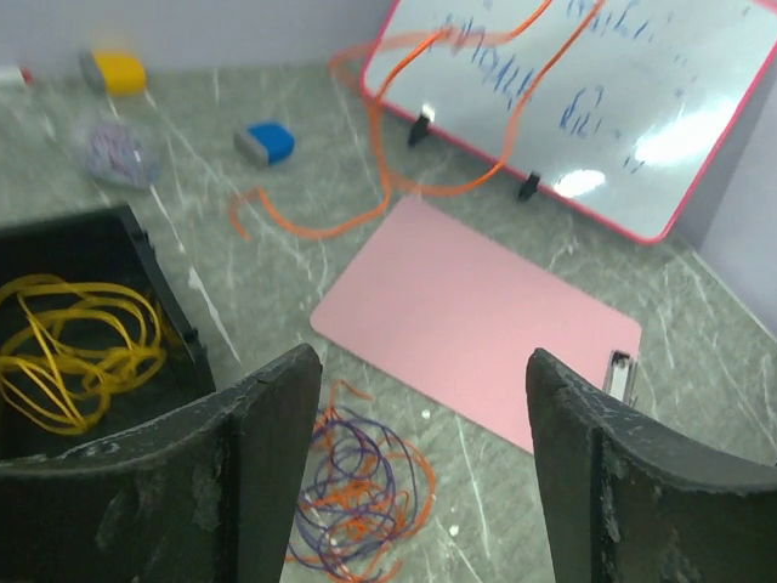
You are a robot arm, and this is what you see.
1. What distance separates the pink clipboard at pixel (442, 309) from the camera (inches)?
20.4 in
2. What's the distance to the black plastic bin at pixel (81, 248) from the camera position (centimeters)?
37.3 cm
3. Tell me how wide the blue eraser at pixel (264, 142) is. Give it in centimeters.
5.5 cm
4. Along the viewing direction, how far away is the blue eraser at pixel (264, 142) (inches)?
21.2 in
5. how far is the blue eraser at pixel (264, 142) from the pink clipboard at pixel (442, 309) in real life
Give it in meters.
0.252 m
